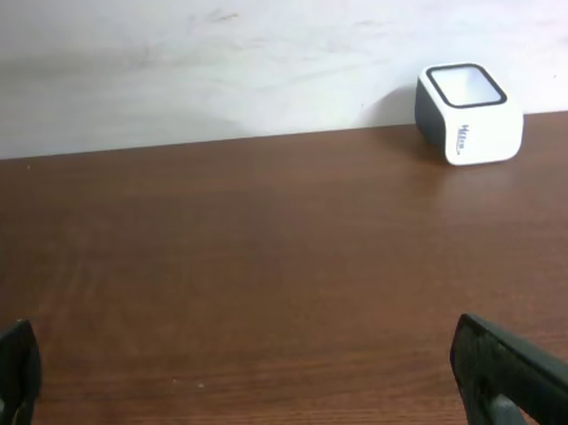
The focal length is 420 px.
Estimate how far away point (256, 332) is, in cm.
31.9
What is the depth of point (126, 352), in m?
0.313
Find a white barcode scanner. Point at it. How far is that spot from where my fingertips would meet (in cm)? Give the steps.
Where the fingertips would meet: at (245, 342), depth ≈ 9.5 cm
White barcode scanner: at (468, 115), depth ≈ 48.3 cm
Forward = object depth − fingertip depth = 48.3 − 9.5 = 38.8 cm
Right of the fingertips ≈ 25.3 cm
Down from the fingertips ≈ -12.3 cm
Straight-line distance = √(forward² + right² + down²) = √(38.8² + 25.3² + (-12.3)²) = 47.9 cm
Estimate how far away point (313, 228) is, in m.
0.428
